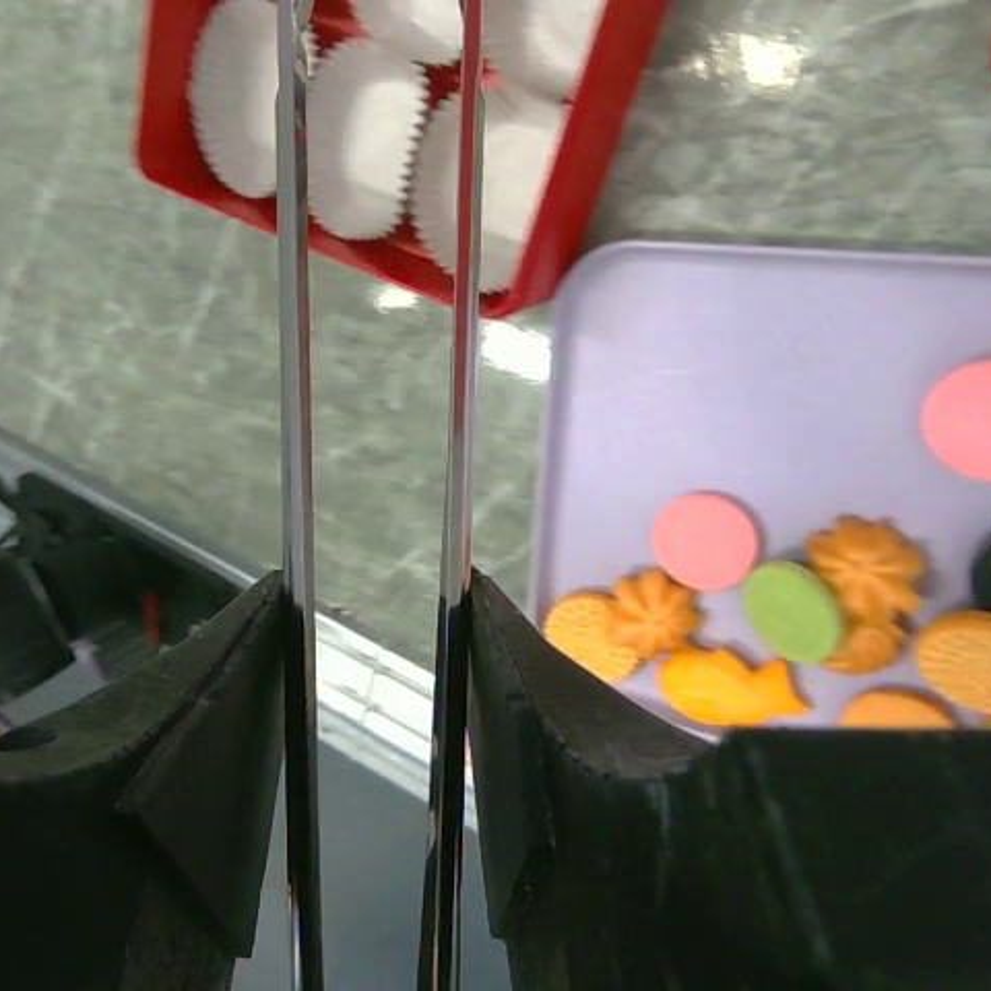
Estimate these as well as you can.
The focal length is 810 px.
**To centre the orange flower cookie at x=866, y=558 in the photo, should the orange flower cookie be slid right or left, as seen from the camera?**
left

**Suppose you trimmed away the left half of the picture. Would most of the orange flower cookie remain?**
yes

